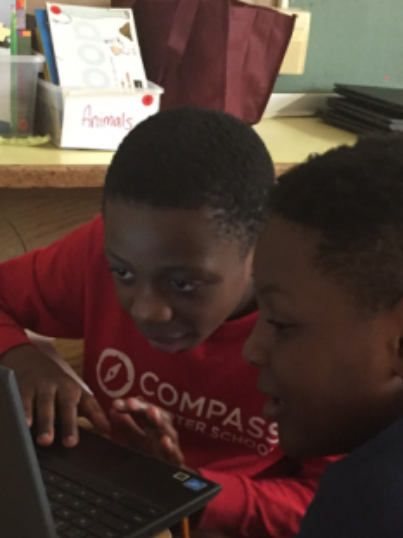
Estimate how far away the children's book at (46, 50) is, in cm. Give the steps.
Edges: (38, 8), (52, 83)
Actual span ≈ 13.5 cm
Span in the image = √((52 − 38)² + (83 − 8)²) = 76 px
Focal length ≈ 940 px
Depth = focal length × actual span / span in the image = 940 × 13.5 / 76 = 167.0 cm
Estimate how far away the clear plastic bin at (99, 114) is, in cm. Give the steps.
Edges: (36, 104), (160, 108)
Actual span ≈ 21.2 cm
Span in the image = √((160 − 36)² + (108 − 104)²) = 124 px
Depth = focal length × actual span / span in the image = 940 × 21.2 / 124 = 160.7 cm
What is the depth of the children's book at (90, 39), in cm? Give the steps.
Edges: (51, 44), (138, 44)
Actual span ≈ 15.5 cm
Span in the image = 138 − 51 = 87 px
Depth = focal length × actual span / span in the image = 940 × 15.5 / 87 = 167.5 cm
